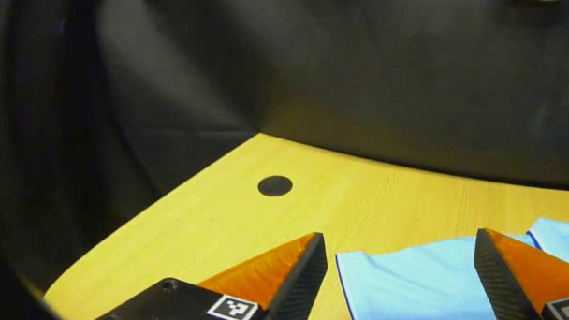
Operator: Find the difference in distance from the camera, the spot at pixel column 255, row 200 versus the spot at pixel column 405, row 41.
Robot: The spot at pixel column 255, row 200 is farther by 11.9 cm.
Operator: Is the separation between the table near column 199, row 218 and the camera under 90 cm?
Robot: yes
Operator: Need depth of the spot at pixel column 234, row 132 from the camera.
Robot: Roughly 59.2 cm.
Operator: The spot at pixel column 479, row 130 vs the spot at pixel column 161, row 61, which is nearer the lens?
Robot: That would be the spot at pixel column 479, row 130.
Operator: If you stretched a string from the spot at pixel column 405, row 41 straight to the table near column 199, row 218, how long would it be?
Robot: My estimate is 38.2 cm.
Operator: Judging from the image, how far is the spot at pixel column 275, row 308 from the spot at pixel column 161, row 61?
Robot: Roughly 60.0 cm.
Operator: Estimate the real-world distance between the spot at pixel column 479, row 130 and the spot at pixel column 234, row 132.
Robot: I'd say 44.2 cm.
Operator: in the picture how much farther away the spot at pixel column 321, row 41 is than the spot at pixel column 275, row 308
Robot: 27.9 cm, approximately.
